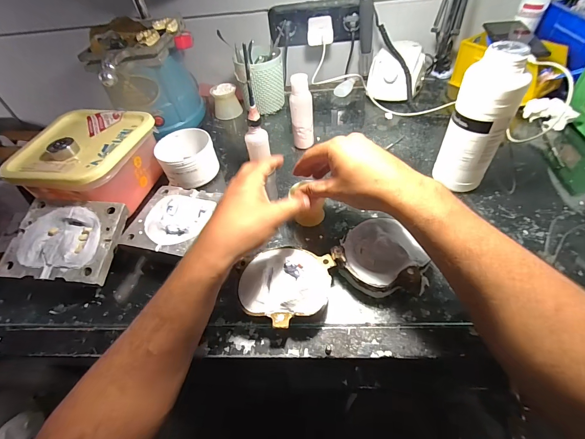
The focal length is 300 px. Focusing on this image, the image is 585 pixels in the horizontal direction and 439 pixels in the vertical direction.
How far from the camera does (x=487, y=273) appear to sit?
238 mm

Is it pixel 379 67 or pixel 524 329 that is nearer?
pixel 524 329

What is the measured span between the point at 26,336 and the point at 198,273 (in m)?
0.272

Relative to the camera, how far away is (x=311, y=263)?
0.348 metres

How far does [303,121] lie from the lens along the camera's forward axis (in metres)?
0.513

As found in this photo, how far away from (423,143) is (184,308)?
483 mm

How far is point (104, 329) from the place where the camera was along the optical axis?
360 millimetres

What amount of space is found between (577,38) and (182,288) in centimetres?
82.4

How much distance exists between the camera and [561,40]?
0.605 m

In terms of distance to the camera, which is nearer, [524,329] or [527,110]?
[524,329]

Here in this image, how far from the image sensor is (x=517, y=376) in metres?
0.244

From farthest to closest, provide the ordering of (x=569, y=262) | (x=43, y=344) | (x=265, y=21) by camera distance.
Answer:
(x=265, y=21) > (x=569, y=262) > (x=43, y=344)

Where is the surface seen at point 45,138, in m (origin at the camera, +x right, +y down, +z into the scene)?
(-0.385, -0.125, 0.464)

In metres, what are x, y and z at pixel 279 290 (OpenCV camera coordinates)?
(-0.015, 0.081, 0.340)

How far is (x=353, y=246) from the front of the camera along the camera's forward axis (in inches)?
14.53

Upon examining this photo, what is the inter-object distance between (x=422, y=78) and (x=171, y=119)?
0.530m

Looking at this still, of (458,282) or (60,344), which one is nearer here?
(458,282)

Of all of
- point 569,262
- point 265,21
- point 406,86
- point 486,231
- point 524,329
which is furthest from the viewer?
point 265,21

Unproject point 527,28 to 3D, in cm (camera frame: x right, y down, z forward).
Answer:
(48.5, -39.4, 61.4)

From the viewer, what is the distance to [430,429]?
0.461 meters

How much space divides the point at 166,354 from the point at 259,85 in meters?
0.509

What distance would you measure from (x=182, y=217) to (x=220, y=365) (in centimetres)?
27.0

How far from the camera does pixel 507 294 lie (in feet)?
0.754
